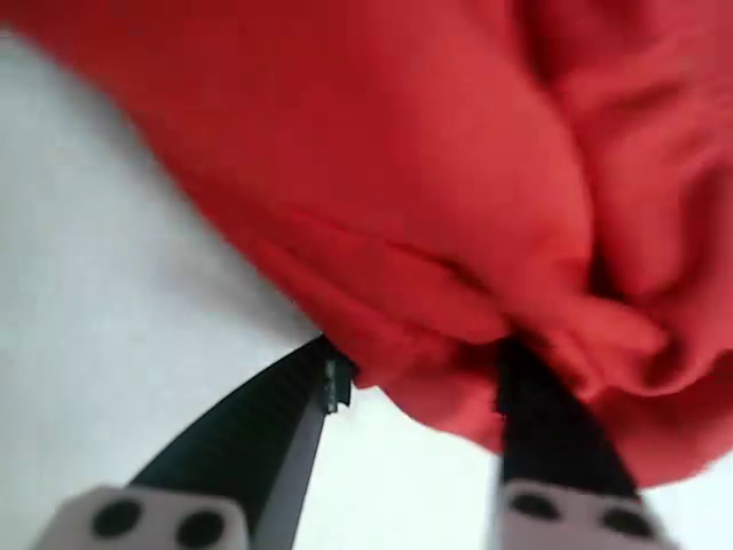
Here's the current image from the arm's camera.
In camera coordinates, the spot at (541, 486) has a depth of 3.1 inches.
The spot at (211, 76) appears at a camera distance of 3.9 inches.
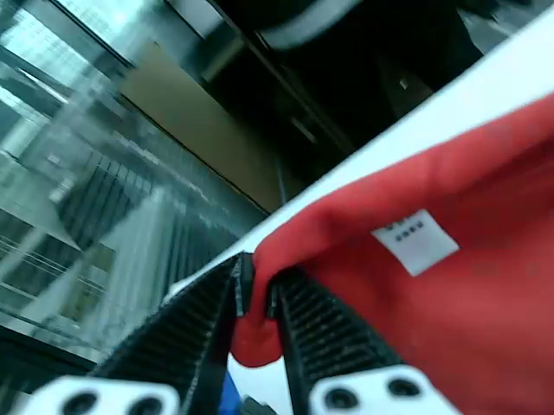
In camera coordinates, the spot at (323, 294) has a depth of 4.4 inches.
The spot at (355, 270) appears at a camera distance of 5.6 inches.
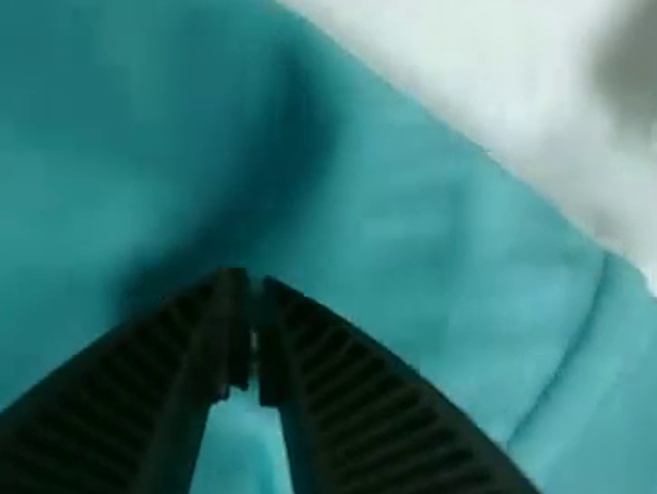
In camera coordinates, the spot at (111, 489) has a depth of 3.4 inches.
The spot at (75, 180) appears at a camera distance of 5.3 inches.
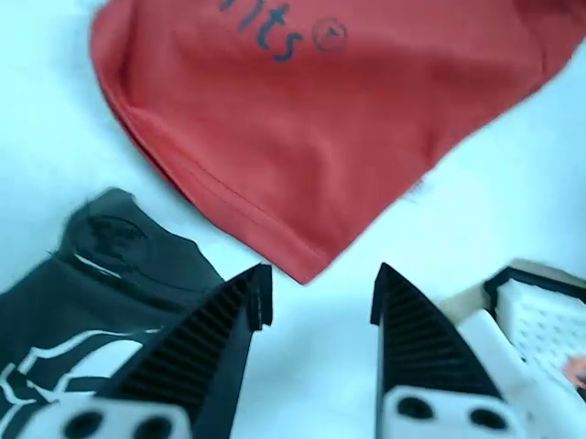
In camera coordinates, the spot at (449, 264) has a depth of 8.7 inches.
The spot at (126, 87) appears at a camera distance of 6.9 inches.
